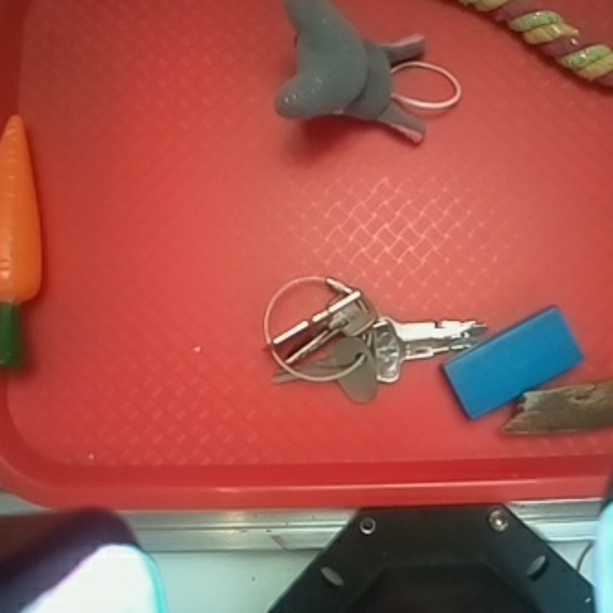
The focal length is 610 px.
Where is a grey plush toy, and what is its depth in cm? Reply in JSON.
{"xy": [336, 65], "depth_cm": 26.3}
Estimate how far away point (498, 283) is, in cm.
30.4
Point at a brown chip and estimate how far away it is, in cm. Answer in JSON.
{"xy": [571, 408], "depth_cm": 28.6}
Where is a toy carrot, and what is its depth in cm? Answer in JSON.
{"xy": [10, 230], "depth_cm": 28.6}
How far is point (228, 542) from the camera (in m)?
0.296
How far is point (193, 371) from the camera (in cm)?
29.7
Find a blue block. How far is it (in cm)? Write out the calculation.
Position in the image: (511, 358)
Edges: (455, 393), (571, 333)
Apparent size = sqrt((571 - 455)^2 + (393 - 333)^2) = 131 px
Real size ≈ 6.2 cm
Distance = focal length * real size / apparent size = 610 * 6.2 / 131 = 28.9 cm
